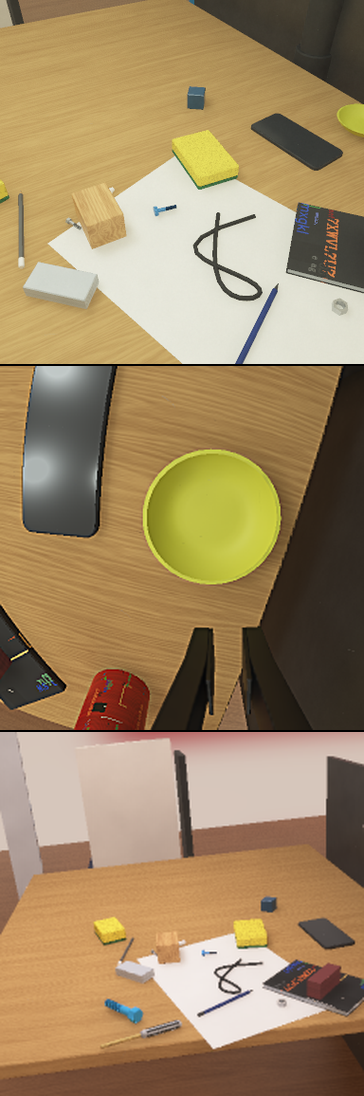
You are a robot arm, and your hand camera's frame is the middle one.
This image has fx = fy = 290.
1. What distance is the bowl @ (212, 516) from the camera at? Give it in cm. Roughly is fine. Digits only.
23
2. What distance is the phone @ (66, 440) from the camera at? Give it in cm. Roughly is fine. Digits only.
21
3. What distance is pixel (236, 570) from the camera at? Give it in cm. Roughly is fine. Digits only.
22
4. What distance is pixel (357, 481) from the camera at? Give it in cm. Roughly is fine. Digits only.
26
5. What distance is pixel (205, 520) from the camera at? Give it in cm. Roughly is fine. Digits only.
23
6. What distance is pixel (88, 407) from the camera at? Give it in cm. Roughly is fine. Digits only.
20
